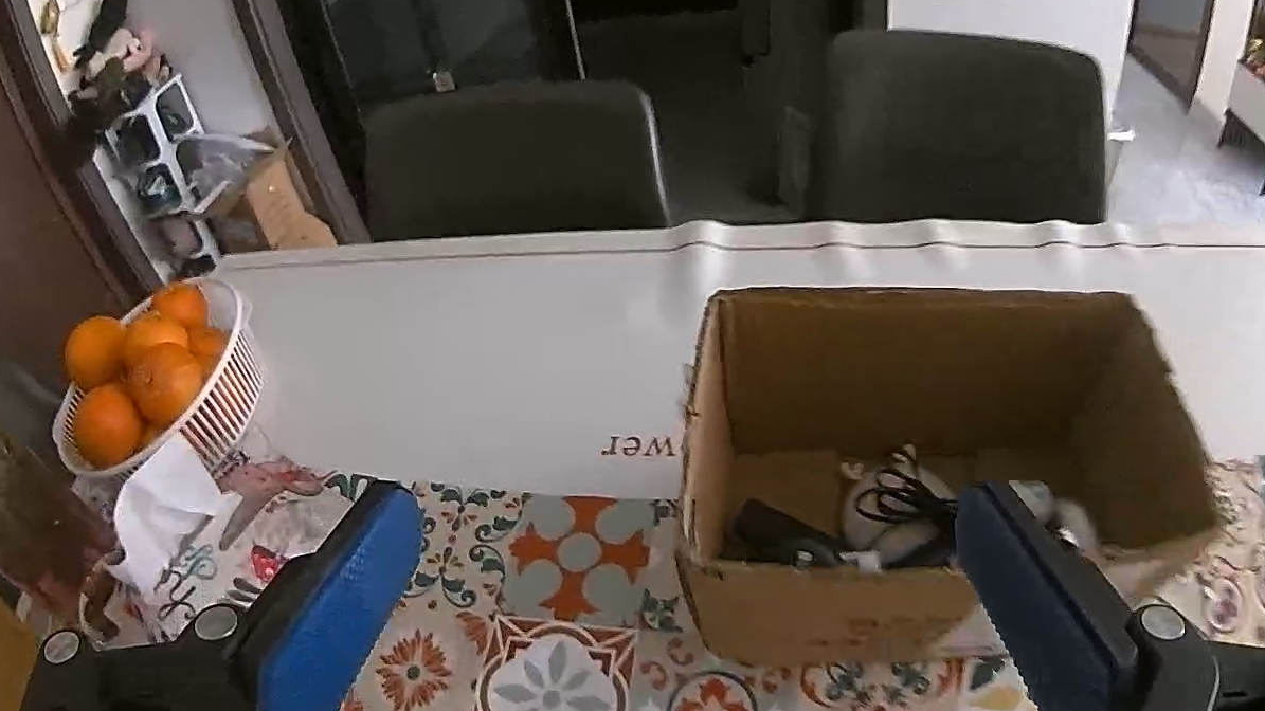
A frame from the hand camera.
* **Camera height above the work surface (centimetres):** 37.9
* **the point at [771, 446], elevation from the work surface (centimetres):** 2.3
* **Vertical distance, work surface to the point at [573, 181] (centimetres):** 2.7
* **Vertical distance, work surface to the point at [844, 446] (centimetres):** 2.2
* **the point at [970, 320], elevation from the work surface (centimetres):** 14.0
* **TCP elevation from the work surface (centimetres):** 26.5
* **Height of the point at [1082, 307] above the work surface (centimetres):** 15.0
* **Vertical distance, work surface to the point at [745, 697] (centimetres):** 0.0
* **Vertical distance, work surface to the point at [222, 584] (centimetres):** 5.8
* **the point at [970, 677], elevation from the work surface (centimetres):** 0.0
